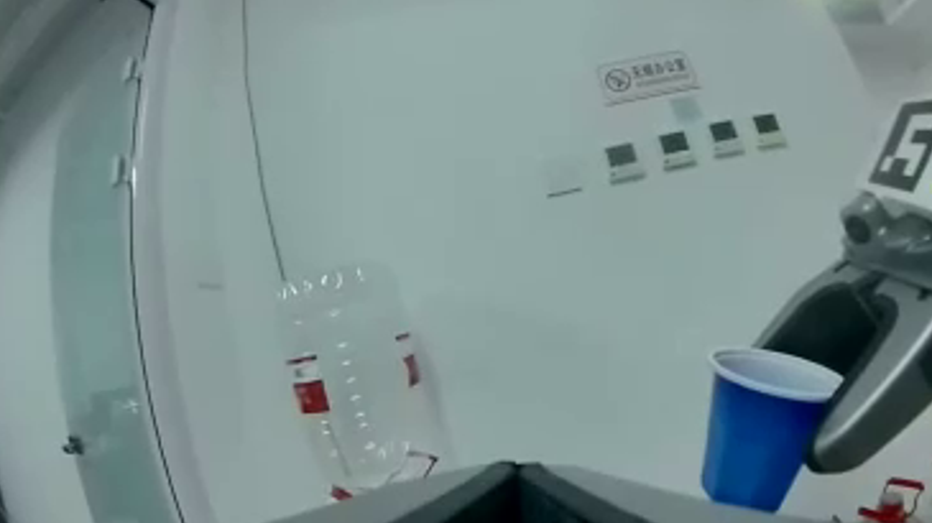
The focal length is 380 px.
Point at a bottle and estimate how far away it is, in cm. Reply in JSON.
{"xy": [348, 381], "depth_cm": 65.0}
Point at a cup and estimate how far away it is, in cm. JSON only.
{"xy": [769, 429], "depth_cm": 15.0}
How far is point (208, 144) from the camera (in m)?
1.003
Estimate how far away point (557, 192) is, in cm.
89.9
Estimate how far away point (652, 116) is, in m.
0.878
